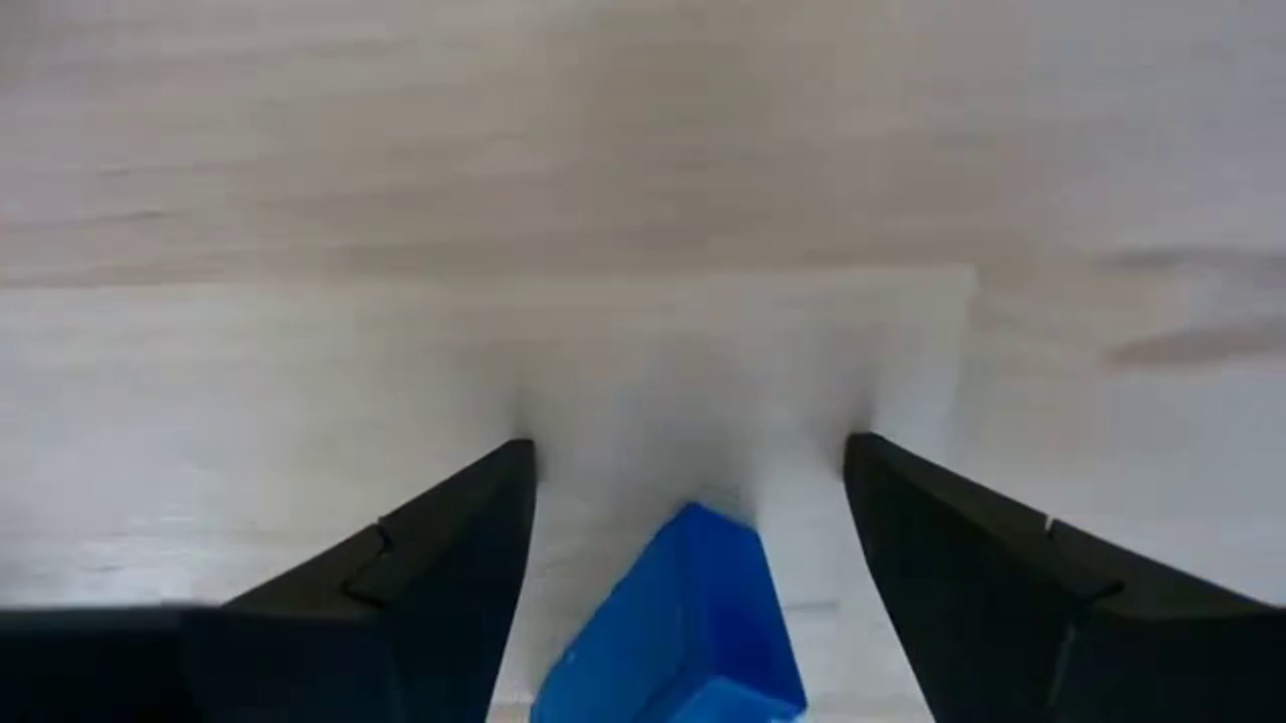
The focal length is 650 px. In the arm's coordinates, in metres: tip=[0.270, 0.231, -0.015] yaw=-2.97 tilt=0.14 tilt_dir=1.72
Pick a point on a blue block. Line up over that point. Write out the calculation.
Blue block: pixel (680, 655)
Going straight down, the gripper lands at: (703, 465)
Offset right in the image: about -0.005 m
Offset up in the image: about -0.010 m
Image right, in the arm's axes = (cos(yaw), sin(yaw)) = (cos(-2.97), sin(-2.97)) = (-0.985, -0.171)
Image up, in the arm's axes = (-sin(yaw), cos(yaw)) = (0.171, -0.985)
Move = offset right * image right + offset up * image up = -0.005 * (-0.985, -0.171) + (-0.010) * (0.171, -0.985) = (0.003, 0.011) m
Target = tip + move = (0.270, 0.231) + (0.003, 0.011) = (0.273, 0.242) m
Distance to move = sqrt(0.003^2 + 0.011^2) = 0.011 m
Lined up to begin with (within 0.02 m)? 0.011 < 0.02, so yes
